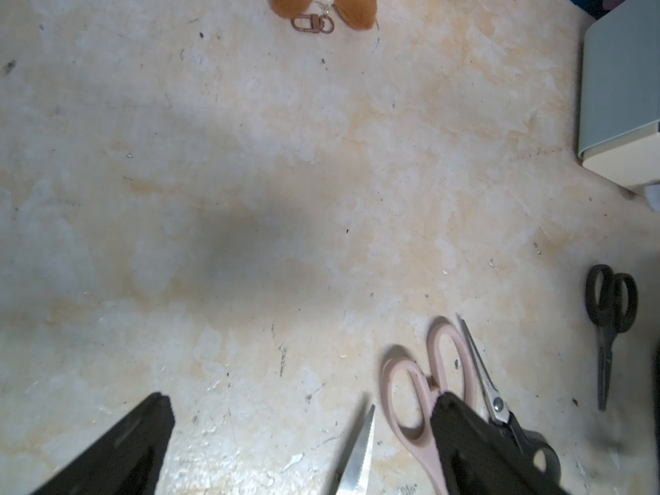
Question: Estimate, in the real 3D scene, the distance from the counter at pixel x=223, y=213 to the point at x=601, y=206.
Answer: 34.8 cm.

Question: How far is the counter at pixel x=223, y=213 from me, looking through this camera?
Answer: 16.4 cm.

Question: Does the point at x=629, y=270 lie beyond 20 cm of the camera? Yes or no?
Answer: Yes.

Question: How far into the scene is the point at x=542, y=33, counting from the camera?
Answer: 28.6 cm.

